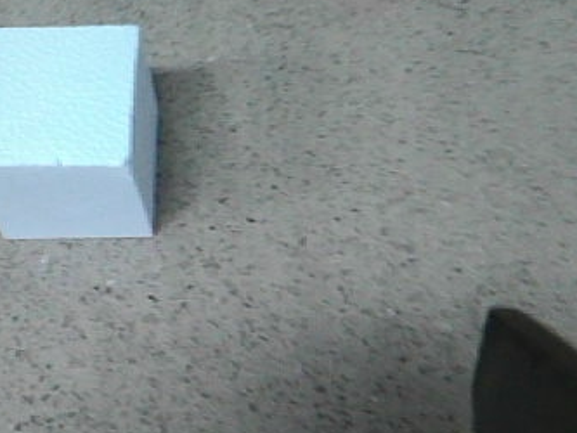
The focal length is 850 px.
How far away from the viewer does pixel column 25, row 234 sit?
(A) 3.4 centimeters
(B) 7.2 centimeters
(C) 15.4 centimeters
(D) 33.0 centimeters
D
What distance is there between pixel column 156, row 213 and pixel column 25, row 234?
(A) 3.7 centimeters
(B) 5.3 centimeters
B
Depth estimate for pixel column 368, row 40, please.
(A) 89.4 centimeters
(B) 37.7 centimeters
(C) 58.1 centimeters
B
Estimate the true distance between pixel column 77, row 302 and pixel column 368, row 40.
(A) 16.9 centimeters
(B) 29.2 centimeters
A
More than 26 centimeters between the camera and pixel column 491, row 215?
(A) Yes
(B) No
A
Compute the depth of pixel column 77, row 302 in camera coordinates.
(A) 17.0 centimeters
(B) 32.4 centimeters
B
